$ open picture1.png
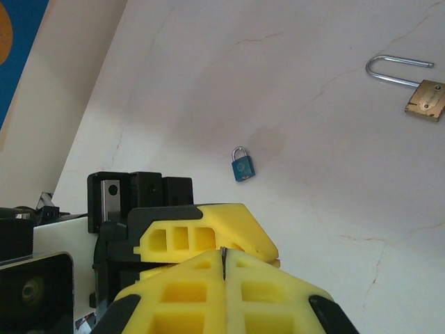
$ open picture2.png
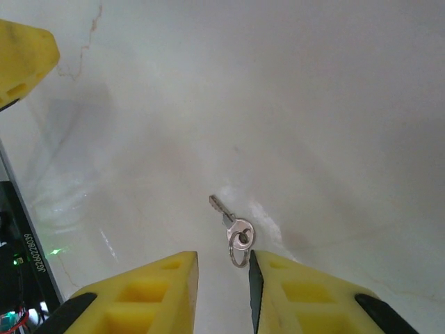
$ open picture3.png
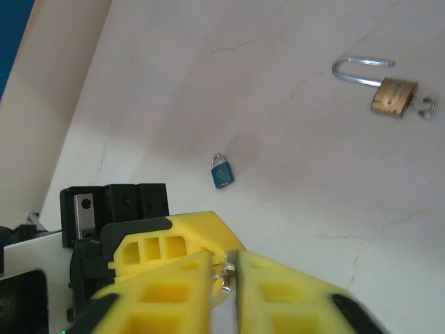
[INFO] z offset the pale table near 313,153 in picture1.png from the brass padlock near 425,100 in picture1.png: 6.1 centimeters
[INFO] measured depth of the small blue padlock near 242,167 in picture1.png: 32.3 centimeters
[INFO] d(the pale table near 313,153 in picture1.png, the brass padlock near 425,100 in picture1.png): 10.4 centimeters
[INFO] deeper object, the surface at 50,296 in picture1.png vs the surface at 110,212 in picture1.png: the surface at 110,212 in picture1.png
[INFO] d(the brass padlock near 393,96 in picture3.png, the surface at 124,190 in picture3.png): 22.7 centimeters
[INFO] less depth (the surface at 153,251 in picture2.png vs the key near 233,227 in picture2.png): the key near 233,227 in picture2.png
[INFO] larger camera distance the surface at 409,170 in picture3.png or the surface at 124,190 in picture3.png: the surface at 409,170 in picture3.png
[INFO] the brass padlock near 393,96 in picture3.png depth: 22.8 centimeters
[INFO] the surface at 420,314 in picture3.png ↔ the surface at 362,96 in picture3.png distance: 18.3 centimeters
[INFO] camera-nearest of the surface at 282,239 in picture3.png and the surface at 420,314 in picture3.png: the surface at 420,314 in picture3.png
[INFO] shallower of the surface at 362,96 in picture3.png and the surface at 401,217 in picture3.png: the surface at 401,217 in picture3.png
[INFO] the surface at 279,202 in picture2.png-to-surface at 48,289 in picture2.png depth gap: 13.3 centimeters
